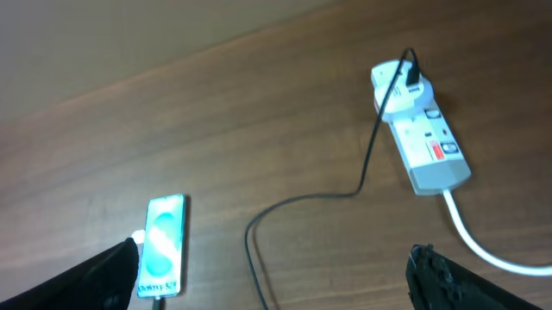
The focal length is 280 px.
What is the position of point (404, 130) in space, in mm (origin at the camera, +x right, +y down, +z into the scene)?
(175, -32, 371)

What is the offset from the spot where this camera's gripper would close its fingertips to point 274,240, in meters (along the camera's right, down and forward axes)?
(0.002, 0.082, 0.283)

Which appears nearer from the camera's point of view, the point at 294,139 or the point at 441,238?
the point at 441,238

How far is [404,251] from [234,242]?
219mm

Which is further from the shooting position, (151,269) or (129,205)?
(129,205)

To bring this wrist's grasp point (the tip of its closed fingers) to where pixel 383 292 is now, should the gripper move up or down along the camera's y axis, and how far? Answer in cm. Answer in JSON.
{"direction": "down", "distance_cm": 12.3}

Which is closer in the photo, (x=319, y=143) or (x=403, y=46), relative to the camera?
(x=319, y=143)

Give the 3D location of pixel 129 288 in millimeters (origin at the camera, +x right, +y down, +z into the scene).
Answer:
(-47, 44, 90)

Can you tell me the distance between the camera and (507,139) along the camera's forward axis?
354mm

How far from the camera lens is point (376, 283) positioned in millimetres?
322

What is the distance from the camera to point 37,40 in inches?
21.21

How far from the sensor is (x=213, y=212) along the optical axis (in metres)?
0.423

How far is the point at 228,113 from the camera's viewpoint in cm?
50.6

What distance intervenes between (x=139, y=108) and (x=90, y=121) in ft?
0.415

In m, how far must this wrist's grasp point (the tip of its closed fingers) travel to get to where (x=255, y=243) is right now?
0.302

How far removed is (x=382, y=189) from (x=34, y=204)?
634 mm

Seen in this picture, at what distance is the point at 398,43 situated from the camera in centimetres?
47.2

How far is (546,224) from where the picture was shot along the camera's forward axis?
11.94 inches

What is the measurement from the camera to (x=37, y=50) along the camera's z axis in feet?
1.824

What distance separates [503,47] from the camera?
415mm

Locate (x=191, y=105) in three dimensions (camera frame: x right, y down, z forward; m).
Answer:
(-0.158, -0.094, 0.542)

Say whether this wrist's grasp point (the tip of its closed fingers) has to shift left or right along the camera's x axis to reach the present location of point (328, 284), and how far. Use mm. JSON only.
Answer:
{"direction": "right", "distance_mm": 66}

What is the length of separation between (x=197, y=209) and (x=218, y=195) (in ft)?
0.126

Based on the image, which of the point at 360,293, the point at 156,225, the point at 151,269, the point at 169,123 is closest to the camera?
the point at 360,293

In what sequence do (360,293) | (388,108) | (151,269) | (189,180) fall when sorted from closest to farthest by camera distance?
(360,293), (388,108), (151,269), (189,180)

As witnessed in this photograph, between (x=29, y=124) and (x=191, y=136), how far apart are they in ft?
1.544

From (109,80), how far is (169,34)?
0.197 meters
